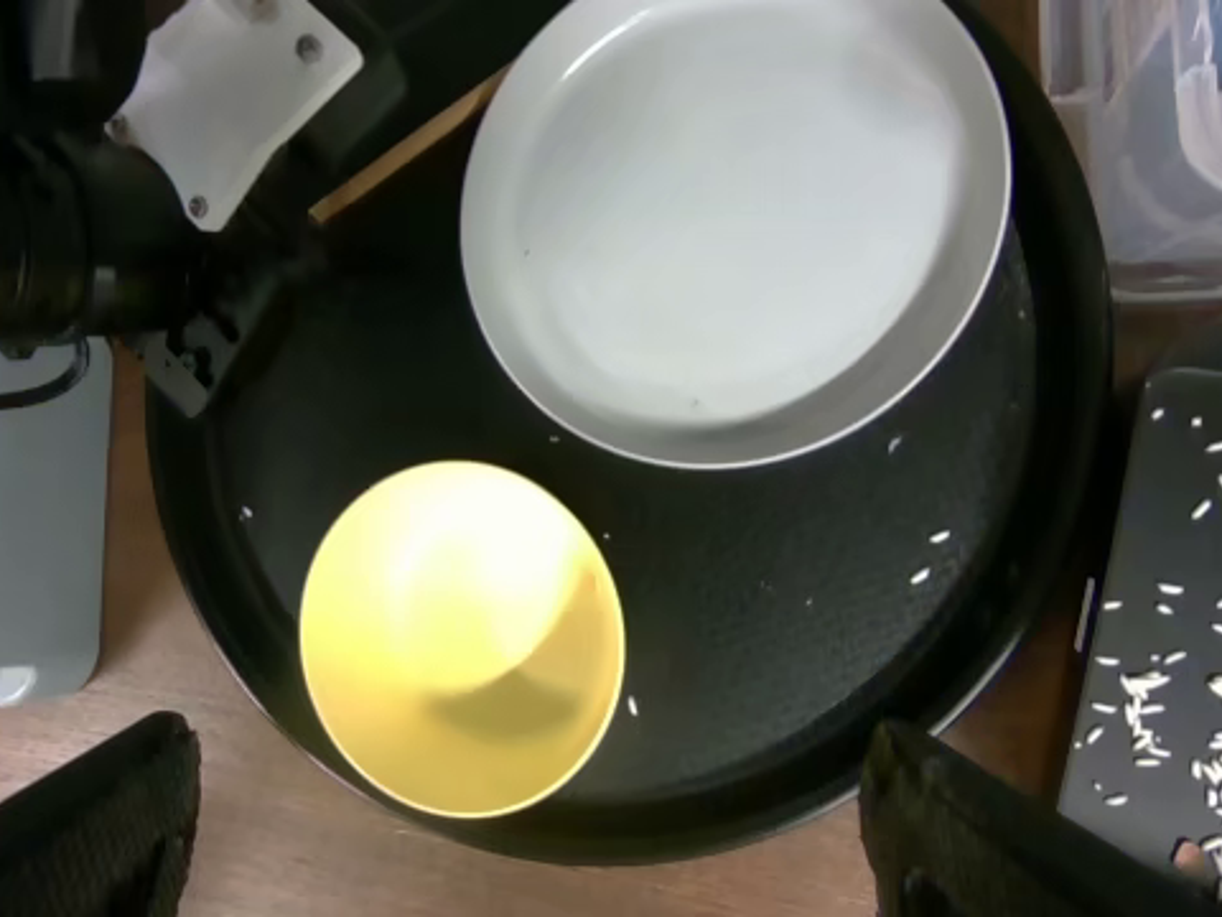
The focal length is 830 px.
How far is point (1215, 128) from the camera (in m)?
0.184
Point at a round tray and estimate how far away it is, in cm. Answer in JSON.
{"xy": [818, 622], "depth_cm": 28.8}
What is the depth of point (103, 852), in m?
0.075
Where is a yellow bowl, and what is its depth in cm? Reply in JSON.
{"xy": [462, 610], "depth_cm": 32.0}
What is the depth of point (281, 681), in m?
0.348
